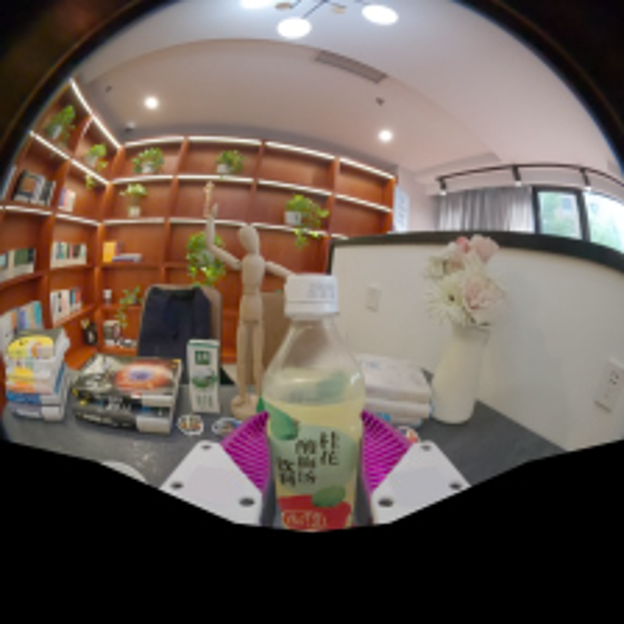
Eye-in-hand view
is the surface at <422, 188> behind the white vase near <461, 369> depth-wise Yes.
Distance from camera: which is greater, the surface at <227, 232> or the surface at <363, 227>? The surface at <363, 227>.
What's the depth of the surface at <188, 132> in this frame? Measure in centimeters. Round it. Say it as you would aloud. One hundred sixty-eight centimetres.
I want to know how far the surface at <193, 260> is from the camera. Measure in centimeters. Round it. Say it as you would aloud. One hundred ninety-six centimetres.
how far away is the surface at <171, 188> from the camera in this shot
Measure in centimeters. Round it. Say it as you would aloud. One hundred seventy-eight centimetres.
